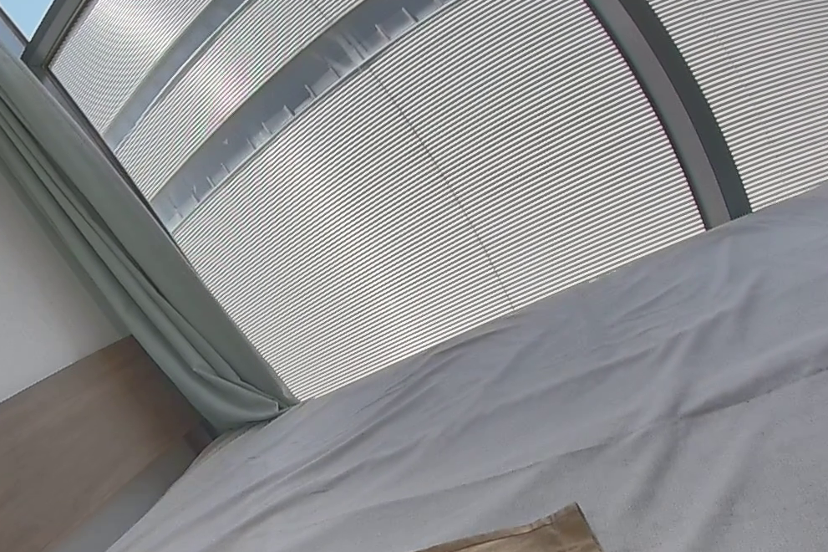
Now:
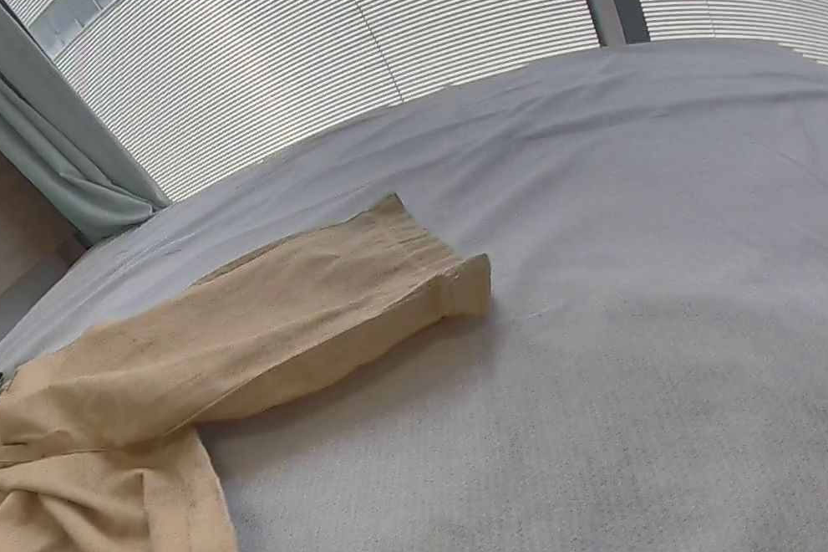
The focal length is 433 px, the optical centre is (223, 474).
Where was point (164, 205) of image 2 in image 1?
[291, 403]
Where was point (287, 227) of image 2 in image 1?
[453, 507]
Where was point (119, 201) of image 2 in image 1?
[247, 397]
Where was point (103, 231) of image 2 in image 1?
[231, 424]
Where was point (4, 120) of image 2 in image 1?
[143, 312]
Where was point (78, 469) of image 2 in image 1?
out of view
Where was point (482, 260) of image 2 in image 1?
out of view
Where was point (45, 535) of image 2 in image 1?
out of view
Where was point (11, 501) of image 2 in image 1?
out of view
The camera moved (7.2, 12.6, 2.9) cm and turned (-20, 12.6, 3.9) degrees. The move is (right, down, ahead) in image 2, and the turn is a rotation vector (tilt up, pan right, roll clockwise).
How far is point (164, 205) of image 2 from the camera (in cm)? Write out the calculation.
Match in image 1: (291, 403)
Lens distortion: too large to triangulate
Estimated depth ≈ 115.9 cm
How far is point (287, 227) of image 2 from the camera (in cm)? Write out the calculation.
Match in image 1: (453, 507)
Lens distortion: too large to triangulate
Estimated depth ≈ 40.8 cm
